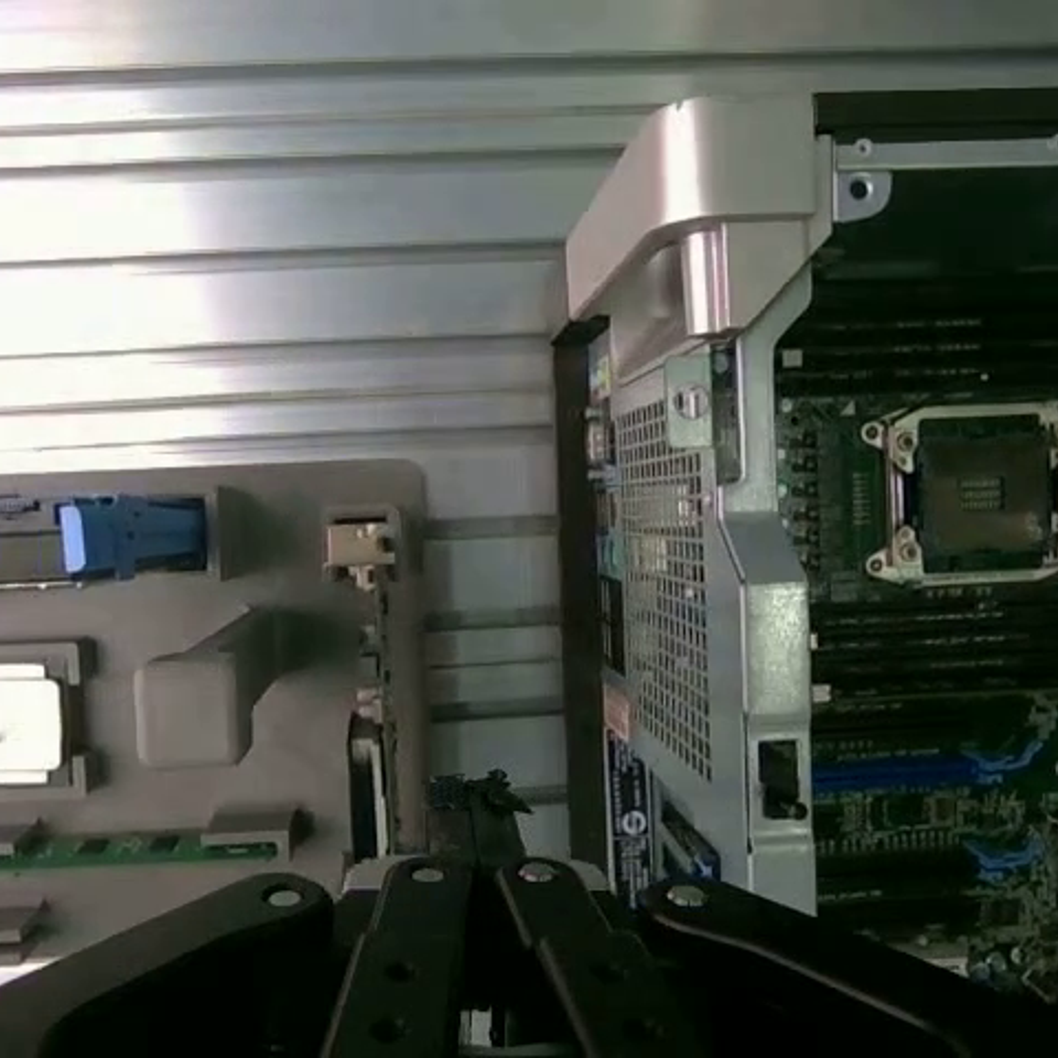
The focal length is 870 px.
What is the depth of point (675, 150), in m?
0.210
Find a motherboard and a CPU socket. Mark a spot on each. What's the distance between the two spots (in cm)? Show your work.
Motherboard: pixel (955, 435), depth ≈ 36.1 cm
CPU socket: pixel (981, 474), depth ≈ 36.2 cm
Offset across the image ≈ 2.0 cm
Depth offset = 36.2 - 36.1 = 0.1 cm
Distance = √(offset across the image² + depth offset²) = √(2.0² + 0.1²) = 2.0 cm
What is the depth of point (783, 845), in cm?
21.3
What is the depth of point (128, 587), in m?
0.366
